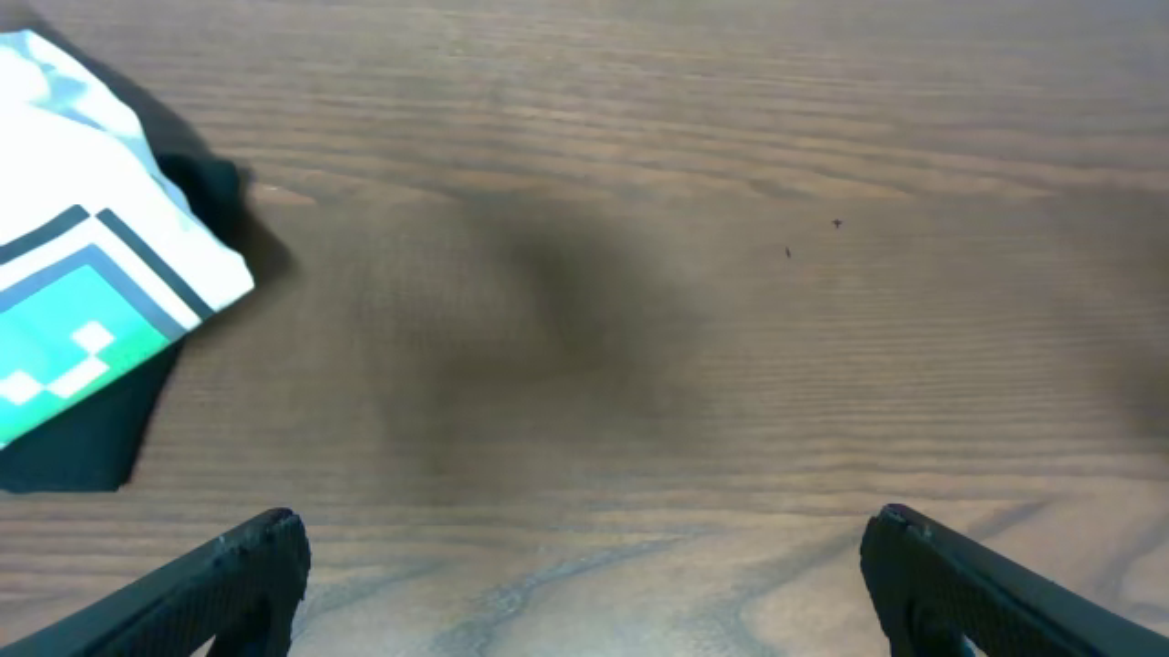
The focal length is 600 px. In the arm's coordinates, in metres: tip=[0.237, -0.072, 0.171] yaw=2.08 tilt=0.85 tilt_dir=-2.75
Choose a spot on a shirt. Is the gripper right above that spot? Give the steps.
Shirt: pixel (92, 294)
Going straight down, the gripper lands at: (530, 557)
Gap right in the picture: about -0.163 m
Gap up in the picture: about 0.083 m
Picture right, in the arm's axes = (cos(yaw), sin(yaw)) = (cos(2.08), sin(2.08)) = (-0.487, 0.873)
Picture up, in the arm's axes = (-sin(yaw), cos(yaw)) = (-0.873, -0.487)
Move = gap right * picture right + gap up * picture up = -0.163 * (-0.487, 0.873) + 0.083 * (-0.873, -0.487) = (0.007, -0.183) m
Target = tip + move = (0.237, -0.072) + (0.007, -0.183) = (0.244, -0.255) m
Distance to move = sqrt(0.007^2 + (-0.183)^2) = 0.183 m
Lined up (within 0.02 m)? 0.183 >= 0.02, so no
